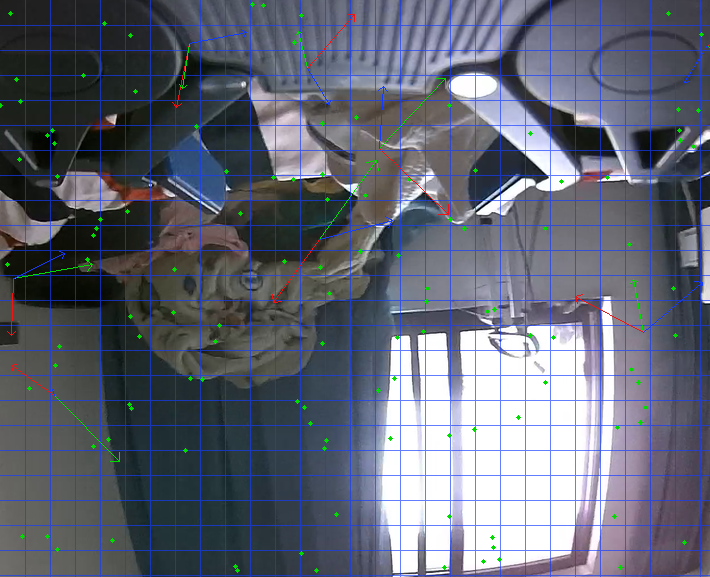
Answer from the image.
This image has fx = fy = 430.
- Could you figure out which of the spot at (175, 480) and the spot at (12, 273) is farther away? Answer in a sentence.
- Of the two, the spot at (175, 480) and the spot at (12, 273), the farther is the spot at (175, 480).
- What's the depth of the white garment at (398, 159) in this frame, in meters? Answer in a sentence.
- Looking through the camera, the white garment at (398, 159) is about 0.49 m away.
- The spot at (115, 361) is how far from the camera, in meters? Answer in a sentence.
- The spot at (115, 361) has a depth from the camera of 1.85 m.
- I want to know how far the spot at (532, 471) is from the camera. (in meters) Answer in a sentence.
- The camera sees the spot at (532, 471) at a depth of 1.91 m.
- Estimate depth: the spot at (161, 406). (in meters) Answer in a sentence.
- Measured from the camera, the spot at (161, 406) is 1.84 m away.
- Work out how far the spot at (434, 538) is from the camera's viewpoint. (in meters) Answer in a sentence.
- The distance from the camera to the spot at (434, 538) is 1.90 m.
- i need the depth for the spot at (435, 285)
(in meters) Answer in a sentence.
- The distance between the lens and the spot at (435, 285) is 1.82 m.
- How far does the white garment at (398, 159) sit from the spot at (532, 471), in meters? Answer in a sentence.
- The distance separating the spot at (532, 471) and the white garment at (398, 159) is roughly 1.98 m.
